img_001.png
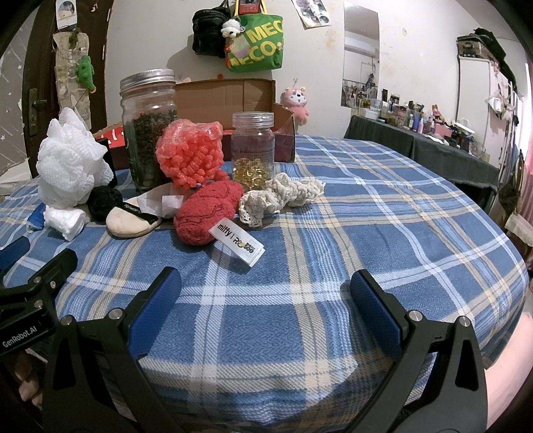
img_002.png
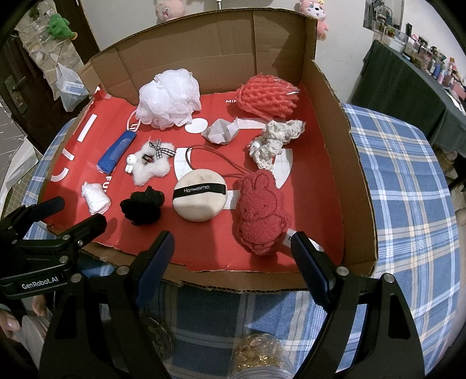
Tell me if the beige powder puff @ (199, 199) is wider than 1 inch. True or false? true
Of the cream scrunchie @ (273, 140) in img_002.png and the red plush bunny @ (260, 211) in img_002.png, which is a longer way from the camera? It would be the cream scrunchie.
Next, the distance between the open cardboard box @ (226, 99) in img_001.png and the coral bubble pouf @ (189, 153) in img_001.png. Looks like 15.9 inches.
